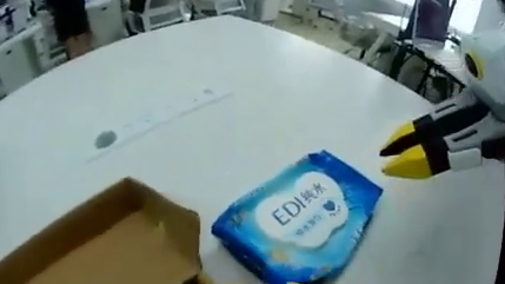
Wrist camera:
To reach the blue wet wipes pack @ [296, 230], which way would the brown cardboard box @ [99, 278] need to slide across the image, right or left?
right

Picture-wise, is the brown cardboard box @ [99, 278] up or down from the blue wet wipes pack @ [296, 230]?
down

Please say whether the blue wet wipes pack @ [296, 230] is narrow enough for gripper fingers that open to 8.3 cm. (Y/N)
N

